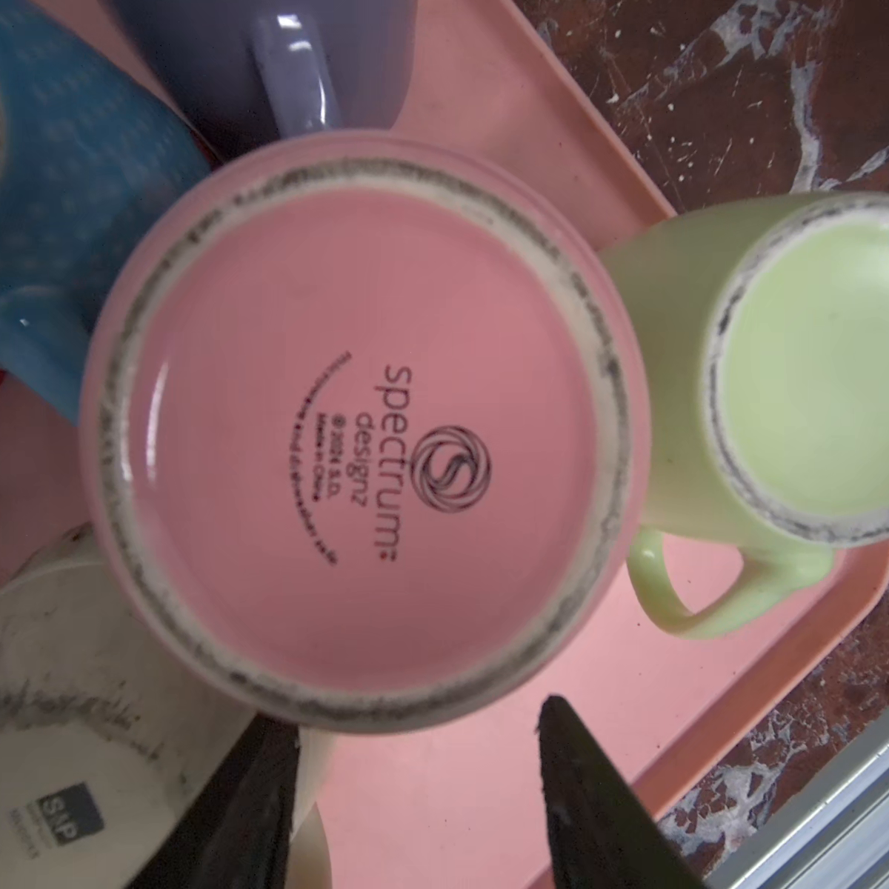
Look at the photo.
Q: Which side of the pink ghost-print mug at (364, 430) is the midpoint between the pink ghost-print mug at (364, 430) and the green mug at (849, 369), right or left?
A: right
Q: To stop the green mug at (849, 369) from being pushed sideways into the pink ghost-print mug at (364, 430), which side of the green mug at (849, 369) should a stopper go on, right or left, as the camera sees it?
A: left
